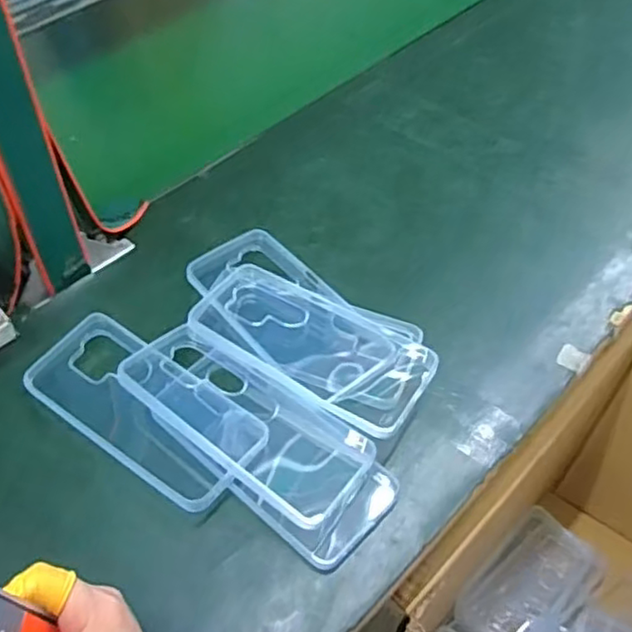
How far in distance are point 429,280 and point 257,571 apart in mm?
287

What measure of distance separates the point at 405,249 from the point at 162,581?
34.6cm

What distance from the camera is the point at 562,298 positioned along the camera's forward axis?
0.557 m

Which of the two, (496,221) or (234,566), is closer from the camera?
(234,566)

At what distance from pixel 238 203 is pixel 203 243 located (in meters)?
0.059

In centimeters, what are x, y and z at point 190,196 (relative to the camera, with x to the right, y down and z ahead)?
(-12.0, -11.2, 63.0)

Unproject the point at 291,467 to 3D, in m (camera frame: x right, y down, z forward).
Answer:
(-0.018, 0.109, 0.470)

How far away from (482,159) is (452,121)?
0.223 ft

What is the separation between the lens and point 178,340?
1.588ft

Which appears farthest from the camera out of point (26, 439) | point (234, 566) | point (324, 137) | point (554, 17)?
point (554, 17)

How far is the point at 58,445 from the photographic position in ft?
1.489

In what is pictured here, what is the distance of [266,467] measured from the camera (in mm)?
469

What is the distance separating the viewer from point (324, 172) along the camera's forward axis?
656 millimetres

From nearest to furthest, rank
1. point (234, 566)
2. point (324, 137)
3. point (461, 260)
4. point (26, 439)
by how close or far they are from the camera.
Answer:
point (234, 566) < point (26, 439) < point (461, 260) < point (324, 137)

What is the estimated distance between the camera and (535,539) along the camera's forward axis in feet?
2.461

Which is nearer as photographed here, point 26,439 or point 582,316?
point 26,439

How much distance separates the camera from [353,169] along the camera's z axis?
0.661m

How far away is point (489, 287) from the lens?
56.7 cm

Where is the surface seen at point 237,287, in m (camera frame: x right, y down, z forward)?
(-0.064, -0.022, 0.531)

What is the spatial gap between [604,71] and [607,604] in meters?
0.597

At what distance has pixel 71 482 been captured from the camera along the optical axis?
1.422ft

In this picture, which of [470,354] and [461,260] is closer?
[470,354]

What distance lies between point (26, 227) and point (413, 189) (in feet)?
1.150
